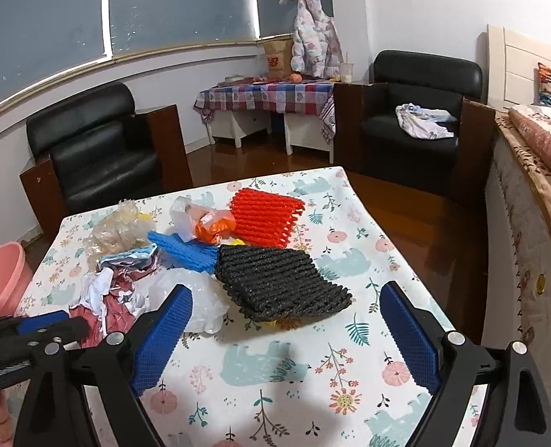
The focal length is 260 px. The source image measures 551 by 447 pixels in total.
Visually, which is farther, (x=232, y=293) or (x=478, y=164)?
(x=478, y=164)

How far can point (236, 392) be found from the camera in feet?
0.50

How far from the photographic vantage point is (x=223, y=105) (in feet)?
6.28

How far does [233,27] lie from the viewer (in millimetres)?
1944

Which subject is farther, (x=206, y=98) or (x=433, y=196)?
(x=206, y=98)

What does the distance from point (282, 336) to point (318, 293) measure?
47 millimetres

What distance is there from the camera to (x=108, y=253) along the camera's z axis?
0.26 meters

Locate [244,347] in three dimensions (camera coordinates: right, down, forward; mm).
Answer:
(-26, 99, 185)

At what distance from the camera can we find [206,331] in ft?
0.61

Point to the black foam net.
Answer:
[281, 281]

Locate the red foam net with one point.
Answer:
[264,215]

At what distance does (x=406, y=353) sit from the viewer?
0.08 m

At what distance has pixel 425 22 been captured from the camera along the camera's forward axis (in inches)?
45.82

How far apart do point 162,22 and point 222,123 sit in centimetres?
108.4

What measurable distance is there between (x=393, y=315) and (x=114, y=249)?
295 mm

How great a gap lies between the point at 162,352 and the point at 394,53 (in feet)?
6.66

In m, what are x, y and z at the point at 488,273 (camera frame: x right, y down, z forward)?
(0.683, 0.169, 0.598)

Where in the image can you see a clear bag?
[206, 223]

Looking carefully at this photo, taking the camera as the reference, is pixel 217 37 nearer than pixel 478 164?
No

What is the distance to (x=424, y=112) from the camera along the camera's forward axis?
1166 mm
